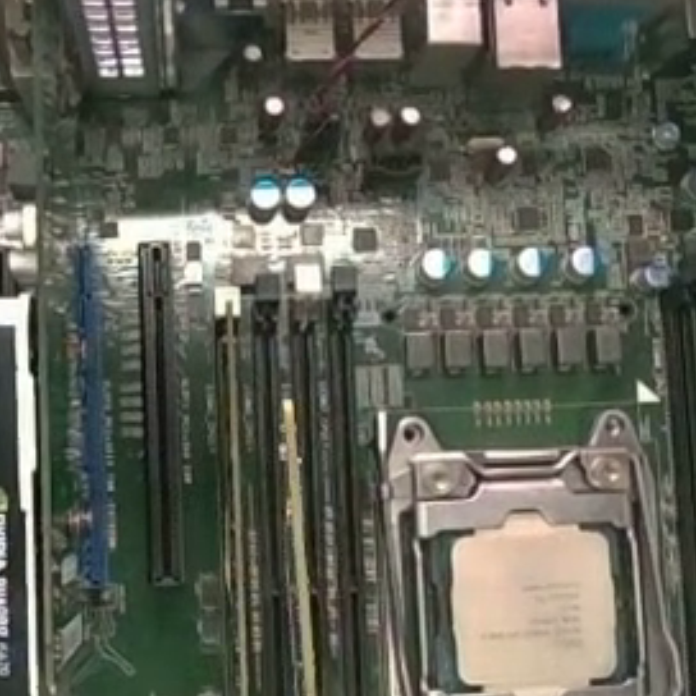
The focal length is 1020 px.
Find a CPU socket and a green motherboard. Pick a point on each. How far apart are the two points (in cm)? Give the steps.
CPU socket: pixel (530, 648), depth ~ 26.4 cm
Green motherboard: pixel (451, 257), depth ~ 27.9 cm
Difference across the image ~ 10.6 cm
Depth difference = 27.9 - 26.4 = 1.5 cm
Distance = sqrt(difference across the image**2 + depth difference**2) = sqrt(10.6**2 + 1.5**2) = 10.7 cm
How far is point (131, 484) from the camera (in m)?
0.269
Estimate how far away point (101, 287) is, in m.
0.274
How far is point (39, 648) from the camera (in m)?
0.197
